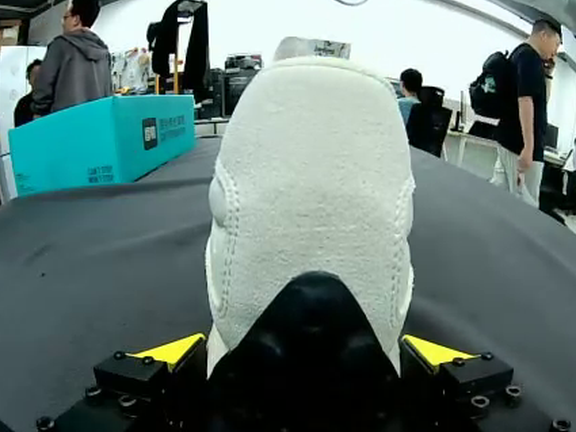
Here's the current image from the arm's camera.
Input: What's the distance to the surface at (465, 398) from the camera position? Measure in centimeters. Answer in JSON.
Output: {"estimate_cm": 5.4}
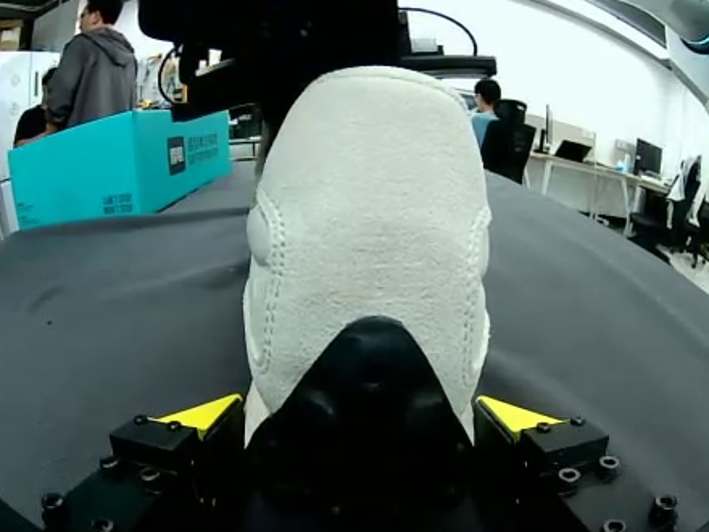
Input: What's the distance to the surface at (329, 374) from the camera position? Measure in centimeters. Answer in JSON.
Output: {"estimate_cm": 7.2}
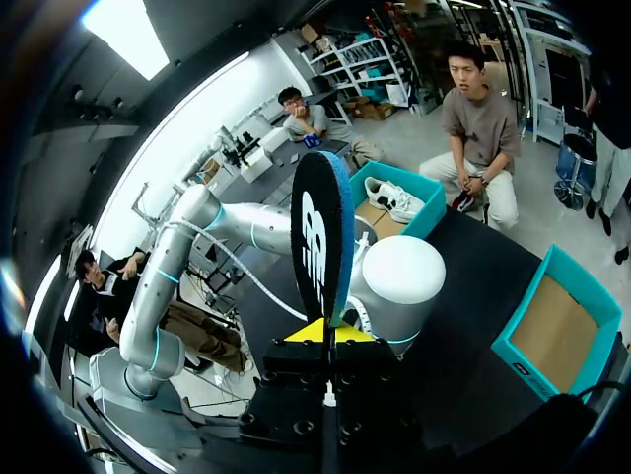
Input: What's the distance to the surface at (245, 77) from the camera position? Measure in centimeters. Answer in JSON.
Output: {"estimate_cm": 305.0}
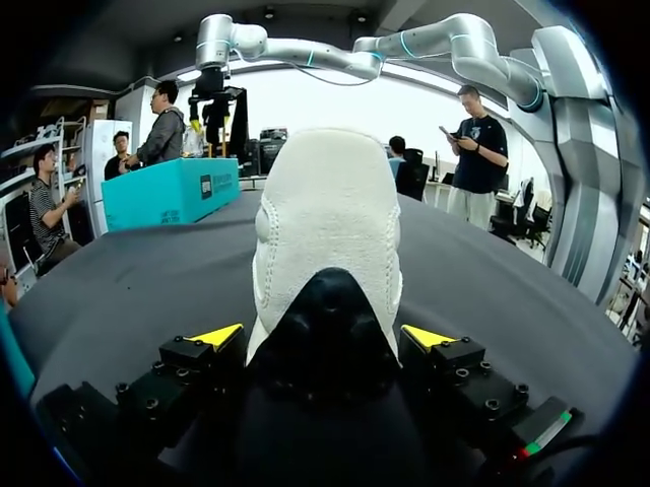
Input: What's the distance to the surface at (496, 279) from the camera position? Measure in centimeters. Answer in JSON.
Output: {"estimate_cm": 19.8}
